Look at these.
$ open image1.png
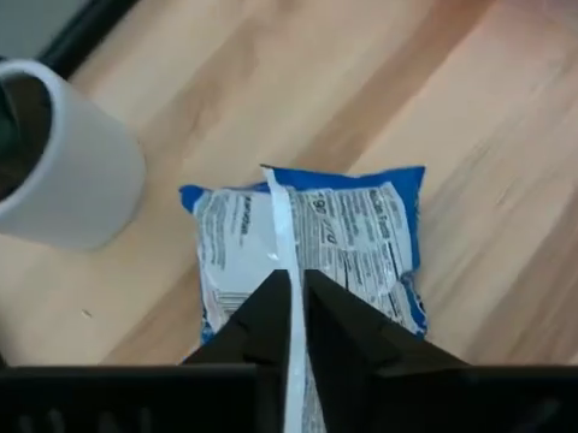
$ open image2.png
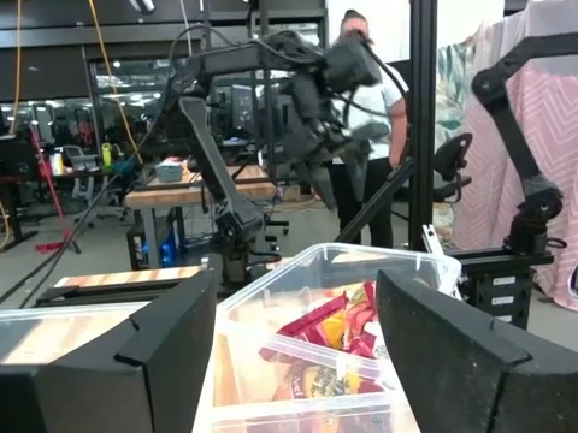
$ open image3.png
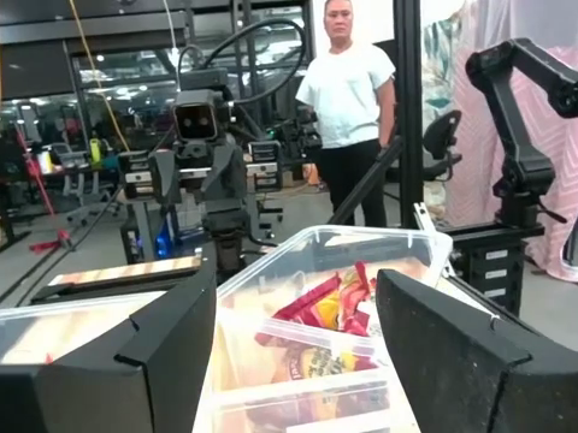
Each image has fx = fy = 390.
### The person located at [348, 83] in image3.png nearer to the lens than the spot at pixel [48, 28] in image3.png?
yes

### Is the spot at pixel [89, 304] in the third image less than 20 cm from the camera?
no

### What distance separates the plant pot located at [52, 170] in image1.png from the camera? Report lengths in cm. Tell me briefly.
19.2 cm from the camera.

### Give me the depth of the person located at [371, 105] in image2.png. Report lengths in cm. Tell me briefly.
It's about 60.0 cm away.

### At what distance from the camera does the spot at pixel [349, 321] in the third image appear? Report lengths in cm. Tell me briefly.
That's 34.1 cm.

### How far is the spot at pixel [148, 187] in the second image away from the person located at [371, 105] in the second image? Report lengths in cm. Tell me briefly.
The distance is about 190.6 cm.

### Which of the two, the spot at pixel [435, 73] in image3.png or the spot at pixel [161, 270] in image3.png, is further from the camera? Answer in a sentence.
The more distant is the spot at pixel [435, 73] in image3.png.

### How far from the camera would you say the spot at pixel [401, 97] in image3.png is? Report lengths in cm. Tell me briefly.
Estimated at 75.4 cm.

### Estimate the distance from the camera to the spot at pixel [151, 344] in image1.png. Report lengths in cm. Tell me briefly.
I'd say 22.3 cm.

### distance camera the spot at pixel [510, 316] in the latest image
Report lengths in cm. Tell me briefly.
Estimated at 57.8 cm.

